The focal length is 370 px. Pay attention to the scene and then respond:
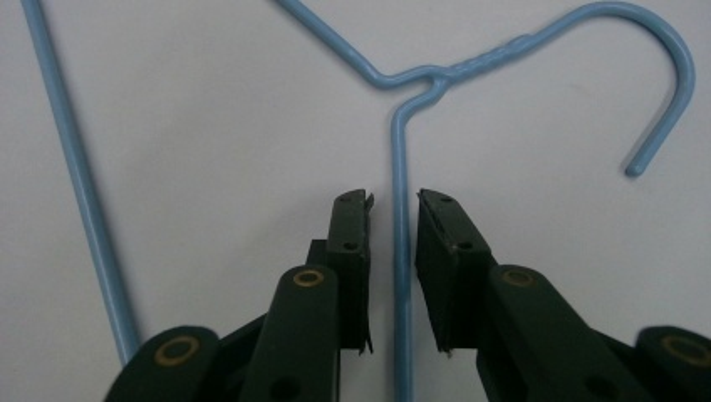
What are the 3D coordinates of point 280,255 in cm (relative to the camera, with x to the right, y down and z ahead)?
(-2.3, 1.6, 11.0)

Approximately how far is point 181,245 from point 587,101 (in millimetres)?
140

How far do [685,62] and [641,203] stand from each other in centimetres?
5.3

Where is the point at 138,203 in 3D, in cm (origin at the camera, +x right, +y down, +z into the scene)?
(-6.8, 0.1, 11.3)

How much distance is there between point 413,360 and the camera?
0.105 m

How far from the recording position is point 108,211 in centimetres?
11.2

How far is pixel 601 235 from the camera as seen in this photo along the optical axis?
11.3 centimetres

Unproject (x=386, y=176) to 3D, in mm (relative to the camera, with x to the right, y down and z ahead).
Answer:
(10, -8, 116)

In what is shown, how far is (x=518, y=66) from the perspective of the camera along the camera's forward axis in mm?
124

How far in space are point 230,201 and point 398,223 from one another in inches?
2.06

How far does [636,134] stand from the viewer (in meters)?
0.120

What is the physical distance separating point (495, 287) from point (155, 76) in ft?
0.402

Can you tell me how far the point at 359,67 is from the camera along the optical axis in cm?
12.2

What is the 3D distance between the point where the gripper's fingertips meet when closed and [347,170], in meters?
0.021

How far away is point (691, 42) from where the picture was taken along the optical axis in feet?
0.416

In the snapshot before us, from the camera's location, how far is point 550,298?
63mm

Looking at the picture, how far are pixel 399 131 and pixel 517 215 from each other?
45 mm

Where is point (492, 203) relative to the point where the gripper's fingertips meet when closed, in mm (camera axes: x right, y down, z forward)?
(33, -7, 1)

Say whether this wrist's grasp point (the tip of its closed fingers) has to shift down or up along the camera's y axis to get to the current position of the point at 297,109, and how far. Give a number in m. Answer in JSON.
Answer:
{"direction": "up", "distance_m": 0.038}

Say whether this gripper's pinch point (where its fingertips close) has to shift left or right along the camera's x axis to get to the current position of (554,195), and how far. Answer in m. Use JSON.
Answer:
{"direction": "right", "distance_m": 0.053}

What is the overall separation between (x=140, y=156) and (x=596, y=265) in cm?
14.7

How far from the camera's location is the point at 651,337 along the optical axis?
58 mm
